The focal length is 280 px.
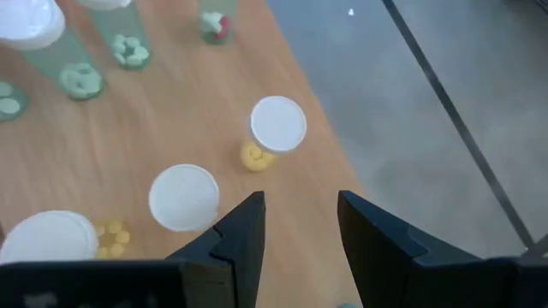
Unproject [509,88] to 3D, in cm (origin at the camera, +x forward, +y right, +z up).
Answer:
(166.5, 140.5, 39.9)

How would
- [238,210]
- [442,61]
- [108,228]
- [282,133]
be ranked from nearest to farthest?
[238,210], [282,133], [108,228], [442,61]

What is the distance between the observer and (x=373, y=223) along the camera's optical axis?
0.07 meters

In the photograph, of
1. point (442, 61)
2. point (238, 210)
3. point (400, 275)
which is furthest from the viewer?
point (442, 61)

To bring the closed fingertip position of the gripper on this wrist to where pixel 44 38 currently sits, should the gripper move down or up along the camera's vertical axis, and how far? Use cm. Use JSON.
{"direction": "up", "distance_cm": 6.5}

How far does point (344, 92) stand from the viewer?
134.5cm

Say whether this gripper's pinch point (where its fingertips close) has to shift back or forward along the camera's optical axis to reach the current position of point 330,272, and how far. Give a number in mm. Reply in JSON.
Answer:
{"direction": "forward", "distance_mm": 68}

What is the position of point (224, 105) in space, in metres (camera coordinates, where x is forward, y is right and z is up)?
(0.185, -0.036, 0.032)

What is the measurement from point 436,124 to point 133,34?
5.196 feet

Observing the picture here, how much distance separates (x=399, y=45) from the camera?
151.1 centimetres

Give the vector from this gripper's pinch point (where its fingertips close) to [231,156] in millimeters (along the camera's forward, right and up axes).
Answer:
(70, -41, 17)

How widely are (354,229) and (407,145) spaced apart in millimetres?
1420

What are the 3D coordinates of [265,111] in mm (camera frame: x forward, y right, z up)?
(125, -6, 19)

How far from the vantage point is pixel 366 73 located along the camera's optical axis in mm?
1407

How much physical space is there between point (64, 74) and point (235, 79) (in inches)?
3.78

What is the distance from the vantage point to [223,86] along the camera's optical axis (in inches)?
7.41

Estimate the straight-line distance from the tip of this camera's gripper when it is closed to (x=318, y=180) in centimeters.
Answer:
8.3

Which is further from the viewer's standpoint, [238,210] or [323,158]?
[323,158]

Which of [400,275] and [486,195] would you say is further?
[486,195]

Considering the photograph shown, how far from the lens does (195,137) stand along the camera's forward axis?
0.577 ft

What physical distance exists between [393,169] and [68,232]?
53.88 inches

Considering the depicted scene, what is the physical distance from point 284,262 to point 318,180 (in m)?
0.06

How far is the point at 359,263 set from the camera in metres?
0.09

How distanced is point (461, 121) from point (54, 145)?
1765 millimetres

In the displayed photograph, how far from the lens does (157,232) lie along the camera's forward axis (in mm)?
159

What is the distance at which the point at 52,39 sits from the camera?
113mm

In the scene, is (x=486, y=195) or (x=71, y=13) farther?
(x=486, y=195)
